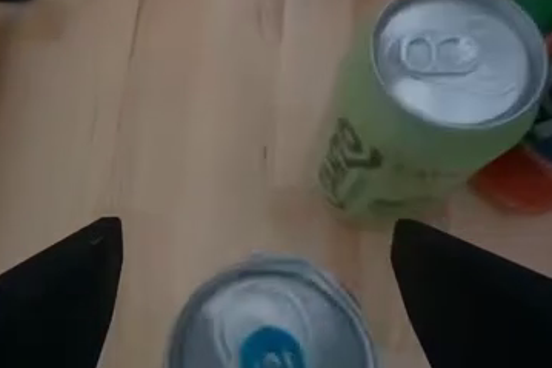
Input: Where's the green can near 445,68 relative to the claw, left or right? Use a full sentence.
Output: The green can near 445,68 is positioned to the gripper's right.
Input: State the distance between the gripper fingertips and the silver-topped can near 269,359. Round it. Use a full sentence.
Output: The separation between the fingertips and the silver-topped can near 269,359 measures 0.03 metres.
Input: What advance is still needed to bring the fingertips level with the green can near 445,68? Round it. Use a full sentence.
Output: In the pointing direction, the distance still to close between the jaws and the green can near 445,68 is 0.06 metres.
